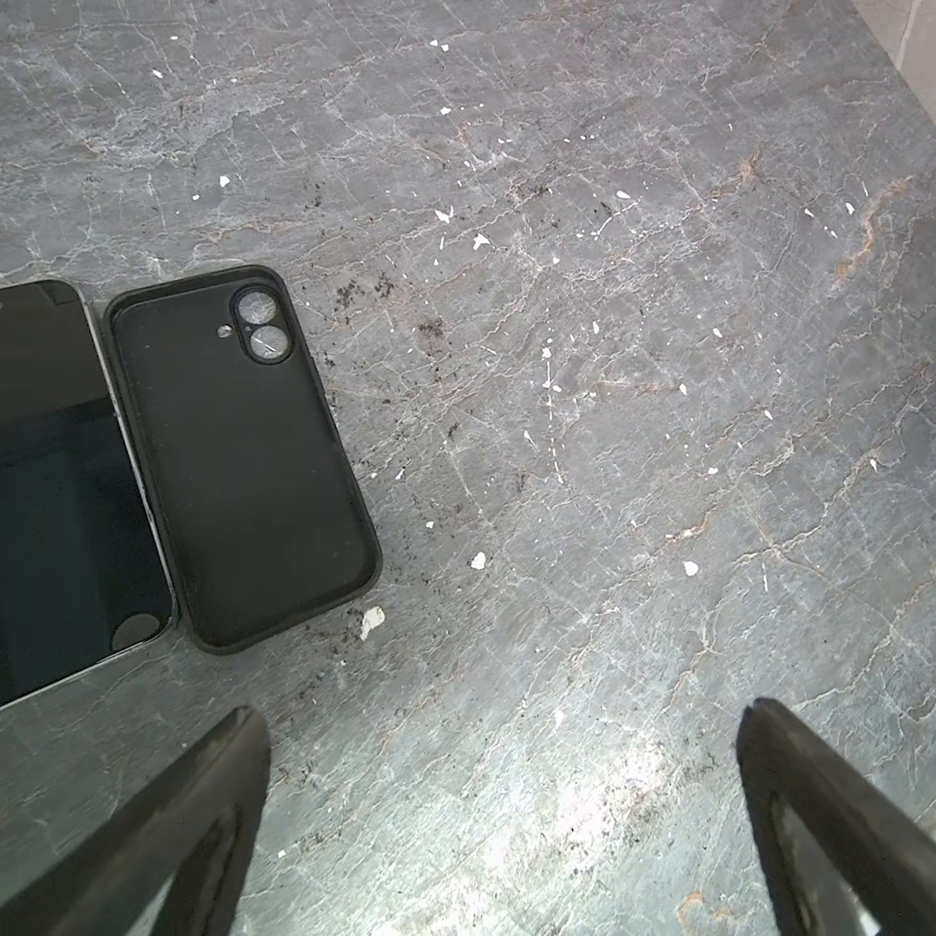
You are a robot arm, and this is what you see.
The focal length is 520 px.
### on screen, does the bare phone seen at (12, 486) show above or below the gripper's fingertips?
In the shot, the bare phone seen at (12, 486) is above the gripper's fingertips.

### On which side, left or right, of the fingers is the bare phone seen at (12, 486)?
Pretty sure it's left.

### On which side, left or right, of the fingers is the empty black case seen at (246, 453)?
Pretty sure it's left.

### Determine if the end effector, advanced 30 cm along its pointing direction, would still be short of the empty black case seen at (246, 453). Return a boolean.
false

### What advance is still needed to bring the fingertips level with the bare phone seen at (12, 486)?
Roughly 0.110 m ahead of the tips.

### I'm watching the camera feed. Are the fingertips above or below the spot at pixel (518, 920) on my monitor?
In the image, the fingertips are above the spot at pixel (518, 920).

